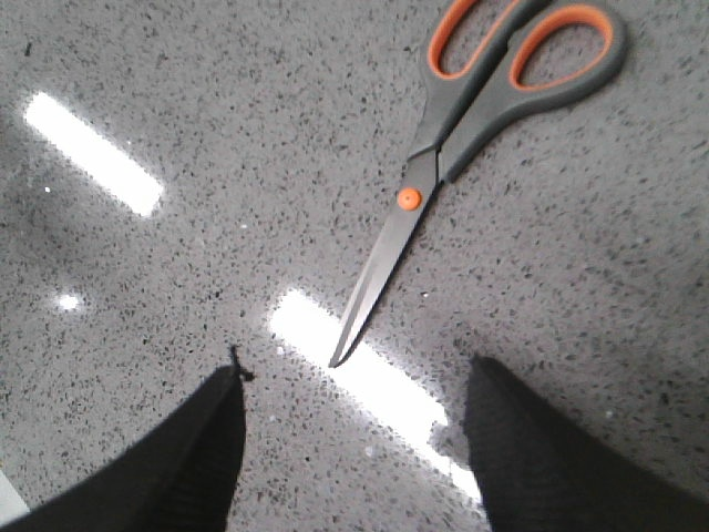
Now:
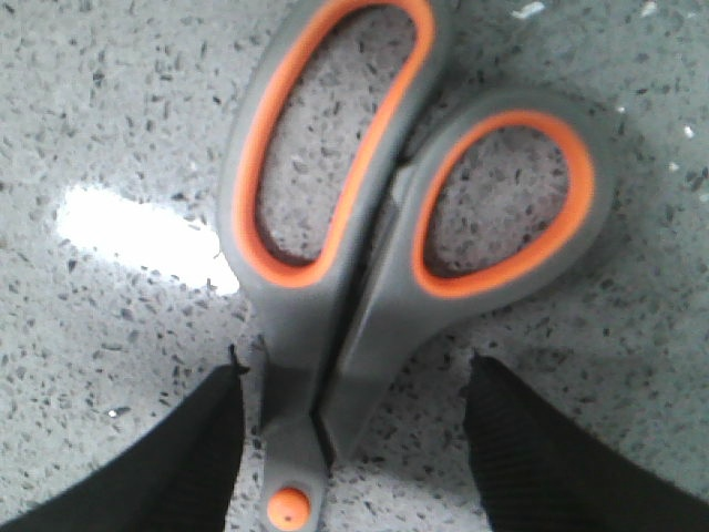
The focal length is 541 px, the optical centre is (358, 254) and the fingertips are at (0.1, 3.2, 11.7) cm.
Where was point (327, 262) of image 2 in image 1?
[466, 69]
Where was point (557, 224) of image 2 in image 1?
[595, 60]
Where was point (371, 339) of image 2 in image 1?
[477, 110]
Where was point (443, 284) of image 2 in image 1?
[523, 86]
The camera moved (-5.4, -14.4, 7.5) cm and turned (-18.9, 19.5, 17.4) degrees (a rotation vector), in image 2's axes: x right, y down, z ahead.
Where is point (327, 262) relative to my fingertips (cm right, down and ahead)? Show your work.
In image 1: (466, 69)
Lens distortion: small
Without the rotation = (466, 69) rotated by (18.9, -19.5, -17.4) degrees = (179, -167)
Disparity in y = -167 - 262 = -429 px
Pixels from centre = -167 - 254 = -421 px
Depth = (focal length · move down - pixels from centre · move ahead) / disparity = (541 · (-14.4) - (-421) · 7.5) / (-429) = (-7790.4 - (-3157.5)) / (-429) = -4632.9 / (-429) = 10.8 cm
Right of the camera = (x - centre x) · depth / focal length = (327 - 358) · 10.8 / 541 = -0.6 cm
Down from the camera = (y - centre y) · depth / focal length = (262 - 254) · 10.8 / 541 = 0.2 cm
From the fingertips = (right, down, depth) - fingertips = (-0.6, 0.2, 10.8) - (0.1, 3.2, 11.7) = (-0.7, -3.0, -0.9) cm
Between the fingers? no
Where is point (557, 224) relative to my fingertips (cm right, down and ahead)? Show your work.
In image 1: (595, 60)
Lens distortion: small
Without the rotation = (595, 60) rotated by (18.9, -19.5, -17.4) degrees = (320, -198)
Disparity in y = -198 - 224 = -422 px
Pixels from centre = -198 - 254 = -452 px
Depth = (focal length · move down - pixels from centre · move ahead) / disparity = (541 · (-14.4) - (-452) · 7.5) / (-422) = (-7790.4 - (-3390)) / (-422) = -4400.4 / (-422) = 10.4 cm
Right of the camera = (x - centre x) · depth / focal length = (557 - 358) · 10.4 / 541 = 3.8 cm
Down from the camera = (y - centre y) · depth / focal length = (224 - 254) · 10.4 / 541 = -0.6 cm
From the fingertips = (right, down, depth) - fingertips = (3.8, -0.6, 10.4) - (0.1, 3.2, 11.7) = (3.7, -3.8, -1.3) cm
Between the fingers? no
